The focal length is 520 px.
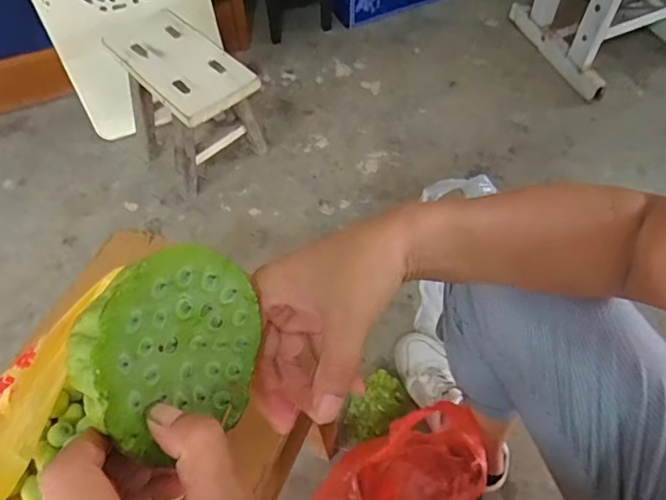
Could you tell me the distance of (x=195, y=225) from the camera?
982 mm

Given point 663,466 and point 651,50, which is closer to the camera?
point 663,466

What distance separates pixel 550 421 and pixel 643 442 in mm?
66

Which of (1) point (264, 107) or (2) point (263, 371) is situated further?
(1) point (264, 107)

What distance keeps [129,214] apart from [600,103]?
3.231ft

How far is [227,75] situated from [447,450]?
64.6 centimetres

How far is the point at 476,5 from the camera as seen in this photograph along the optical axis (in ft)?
4.11

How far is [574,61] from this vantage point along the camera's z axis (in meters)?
1.08

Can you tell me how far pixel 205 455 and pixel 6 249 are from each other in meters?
0.93

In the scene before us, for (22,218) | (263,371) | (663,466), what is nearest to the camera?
(263,371)

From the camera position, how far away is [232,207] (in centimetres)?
99.3

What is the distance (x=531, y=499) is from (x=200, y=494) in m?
0.66

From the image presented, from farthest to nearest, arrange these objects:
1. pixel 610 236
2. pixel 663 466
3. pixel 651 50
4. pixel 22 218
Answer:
pixel 651 50 > pixel 22 218 > pixel 663 466 > pixel 610 236

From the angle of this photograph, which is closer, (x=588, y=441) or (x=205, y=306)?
(x=205, y=306)

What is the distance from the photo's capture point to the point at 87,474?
0.631 feet

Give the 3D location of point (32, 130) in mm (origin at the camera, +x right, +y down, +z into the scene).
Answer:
(-646, -255, 1109)

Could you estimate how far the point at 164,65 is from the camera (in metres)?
0.84

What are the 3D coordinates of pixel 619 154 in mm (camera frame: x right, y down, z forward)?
(578, -192, 1062)

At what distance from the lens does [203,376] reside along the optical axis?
0.843 ft

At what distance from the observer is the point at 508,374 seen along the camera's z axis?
0.45 metres

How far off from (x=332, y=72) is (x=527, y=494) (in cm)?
92.0

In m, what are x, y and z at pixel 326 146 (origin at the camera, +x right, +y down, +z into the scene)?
(-0.014, -0.212, 1.071)

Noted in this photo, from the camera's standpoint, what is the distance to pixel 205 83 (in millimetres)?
832
